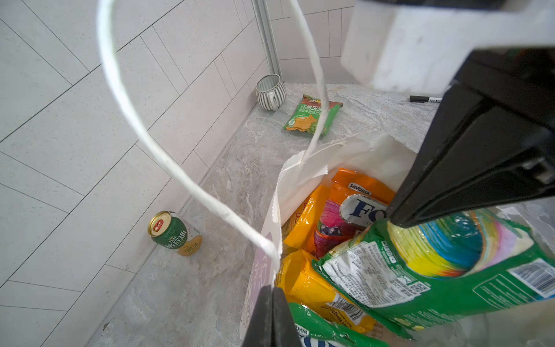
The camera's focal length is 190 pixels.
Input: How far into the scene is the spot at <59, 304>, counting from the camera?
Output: The camera sees the spot at <59, 304> at a depth of 39.6 cm.
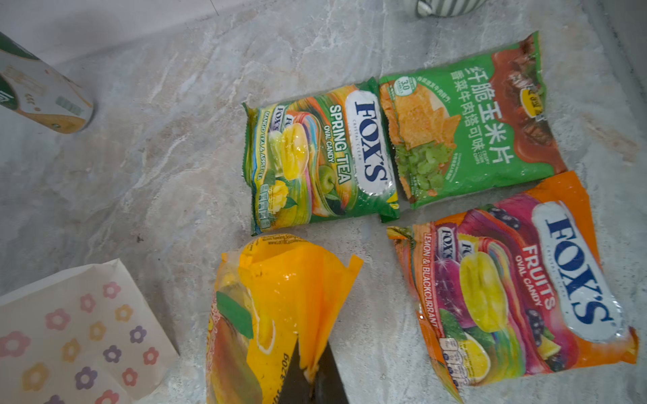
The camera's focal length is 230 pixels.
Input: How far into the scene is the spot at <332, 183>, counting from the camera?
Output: The camera sees the spot at <332, 183> at a depth of 20.5 cm.
